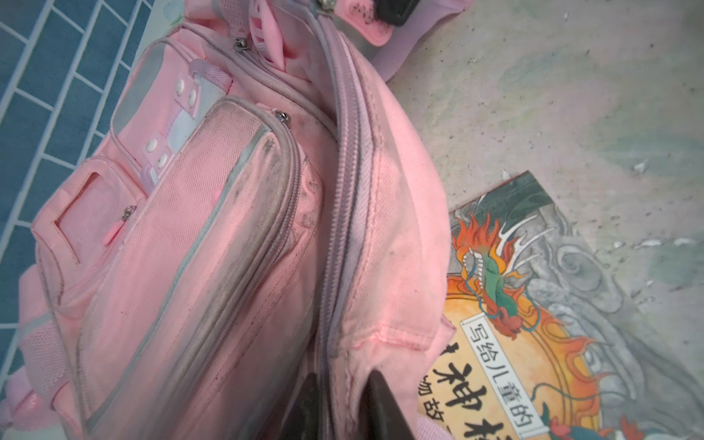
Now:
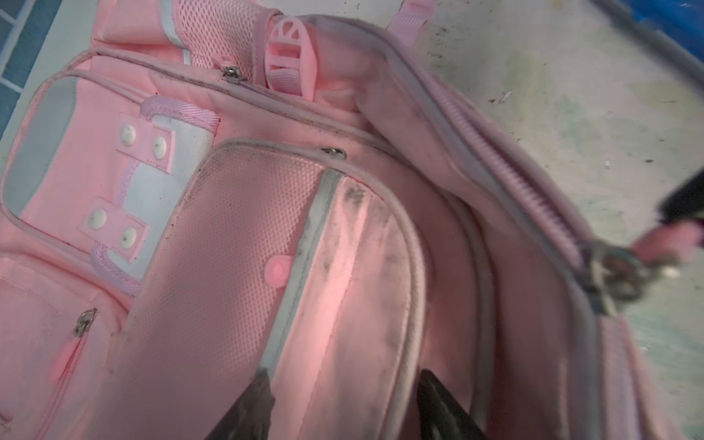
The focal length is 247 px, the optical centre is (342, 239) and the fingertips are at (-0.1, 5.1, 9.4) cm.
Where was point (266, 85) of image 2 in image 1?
[258, 55]
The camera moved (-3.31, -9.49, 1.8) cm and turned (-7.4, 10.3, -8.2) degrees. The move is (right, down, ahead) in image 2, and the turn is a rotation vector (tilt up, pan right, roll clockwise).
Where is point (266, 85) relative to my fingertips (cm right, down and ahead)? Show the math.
In image 1: (258, 55)
Lens distortion: small
Without the rotation = (258, 55) rotated by (7.4, -10.3, 8.2) degrees = (227, -35)
Shift in y = -35 - 85 = -120 px
Pixels from centre = -35 - 239 = -274 px
Depth = (focal length * move down - pixels from centre * move ahead) / shift = (247 * (-9.49) - (-274) * 1.8) / (-120) = (-2344.03 - (-493.2)) / (-120) = -1850.83 / (-120) = 15.4 cm
Right of the camera: about -4.8 cm
Down from the camera: about -9.0 cm
From the fingertips = (right, down, depth) - fingertips = (-4.8, -9.0, 15.4) - (-0.1, 5.1, 9.4) = (-4.7, -14.1, 6.0) cm
Would closing now pinch that exact spot? no
